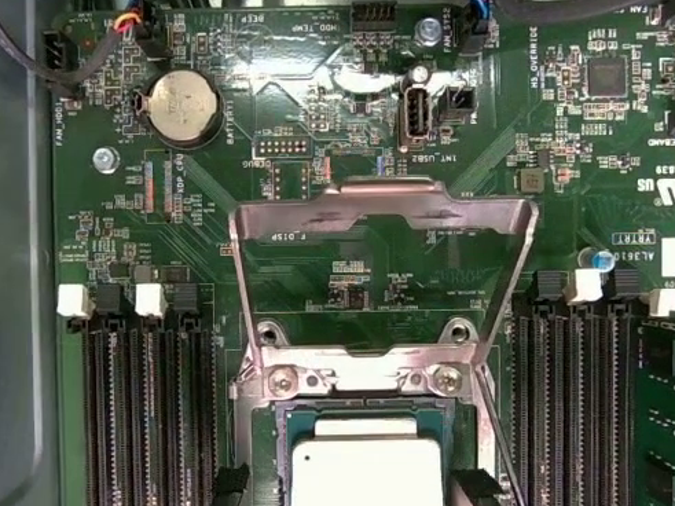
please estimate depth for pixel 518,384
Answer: 15.7 centimetres.
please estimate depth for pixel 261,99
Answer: 16.0 centimetres.
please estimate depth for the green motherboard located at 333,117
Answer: 16.0 centimetres.
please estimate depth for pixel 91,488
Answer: 15.3 centimetres.
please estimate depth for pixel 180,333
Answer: 15.5 centimetres.
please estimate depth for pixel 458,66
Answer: 16.1 centimetres.
